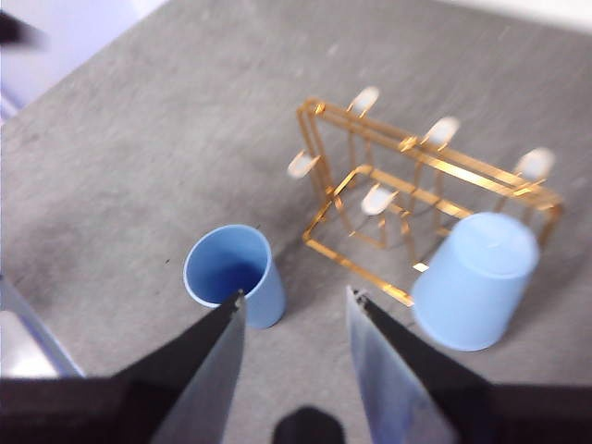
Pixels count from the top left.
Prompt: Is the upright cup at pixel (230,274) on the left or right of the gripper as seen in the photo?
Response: Looks like left.

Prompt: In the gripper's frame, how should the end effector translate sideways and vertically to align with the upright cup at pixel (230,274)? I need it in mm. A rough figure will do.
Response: Move the gripper 76mm to the left and 141mm down.

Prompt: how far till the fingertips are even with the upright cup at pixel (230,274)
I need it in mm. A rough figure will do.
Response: It's 277mm.

